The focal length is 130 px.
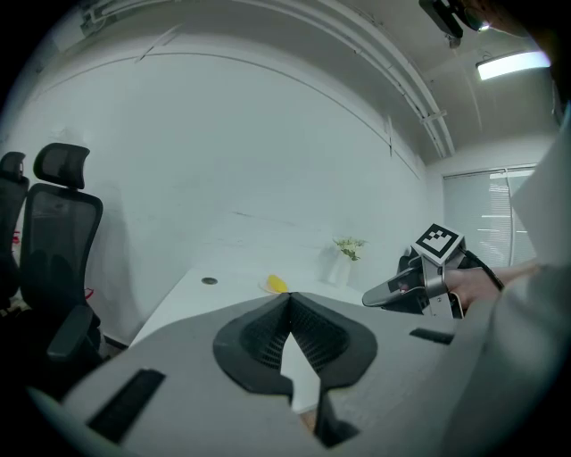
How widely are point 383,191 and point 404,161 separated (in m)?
0.828

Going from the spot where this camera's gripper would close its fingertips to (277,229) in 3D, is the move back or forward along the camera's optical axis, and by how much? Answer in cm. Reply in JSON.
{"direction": "forward", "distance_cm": 62.2}

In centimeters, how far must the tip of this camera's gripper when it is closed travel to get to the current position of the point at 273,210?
63.0

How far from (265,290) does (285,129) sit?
0.892 meters

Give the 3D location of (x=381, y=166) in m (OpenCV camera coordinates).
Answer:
(0.906, -0.593, 1.073)

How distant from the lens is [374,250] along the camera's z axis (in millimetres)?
1062

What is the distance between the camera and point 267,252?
71.6cm

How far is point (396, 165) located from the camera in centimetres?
120.0

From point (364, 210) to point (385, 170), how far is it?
57.2 centimetres

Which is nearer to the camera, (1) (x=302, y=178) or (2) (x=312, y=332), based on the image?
(2) (x=312, y=332)

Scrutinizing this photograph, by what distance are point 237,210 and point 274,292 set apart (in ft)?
1.408

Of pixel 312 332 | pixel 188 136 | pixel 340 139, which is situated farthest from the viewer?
pixel 340 139

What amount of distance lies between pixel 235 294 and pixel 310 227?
21.56 inches

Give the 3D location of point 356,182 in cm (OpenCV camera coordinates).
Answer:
(53.3, -35.0, 94.0)

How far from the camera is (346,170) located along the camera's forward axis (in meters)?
0.898

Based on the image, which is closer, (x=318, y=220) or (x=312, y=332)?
(x=312, y=332)

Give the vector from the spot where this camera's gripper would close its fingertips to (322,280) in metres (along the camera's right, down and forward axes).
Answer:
(0.228, 0.298, 0.737)

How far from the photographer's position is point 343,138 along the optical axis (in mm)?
880

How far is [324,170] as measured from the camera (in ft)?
2.703

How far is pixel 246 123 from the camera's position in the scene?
2.062ft

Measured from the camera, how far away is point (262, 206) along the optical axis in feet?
2.274

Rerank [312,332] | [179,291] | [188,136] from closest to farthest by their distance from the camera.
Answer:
[312,332] < [179,291] < [188,136]

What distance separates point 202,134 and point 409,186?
2.148 metres

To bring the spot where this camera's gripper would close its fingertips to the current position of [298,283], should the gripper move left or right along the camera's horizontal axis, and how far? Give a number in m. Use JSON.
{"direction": "right", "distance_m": 0.057}

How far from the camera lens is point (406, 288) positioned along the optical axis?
161 mm

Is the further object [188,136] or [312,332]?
[188,136]

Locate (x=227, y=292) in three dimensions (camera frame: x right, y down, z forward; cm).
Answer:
(-23.1, 25.2, 47.3)
